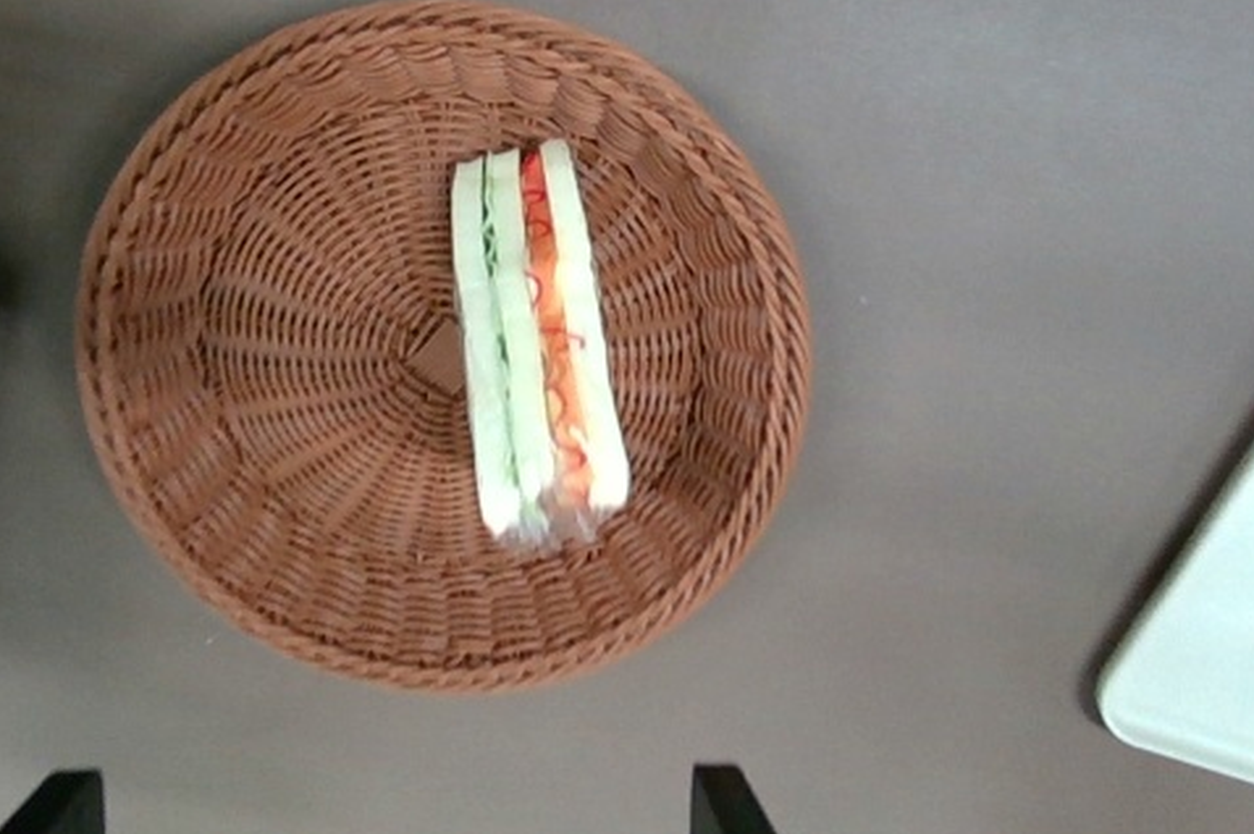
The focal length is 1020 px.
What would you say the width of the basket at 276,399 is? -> 28.9 centimetres.
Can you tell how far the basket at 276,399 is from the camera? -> 45.0 centimetres.
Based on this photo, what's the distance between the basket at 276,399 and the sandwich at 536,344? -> 14.8 centimetres.
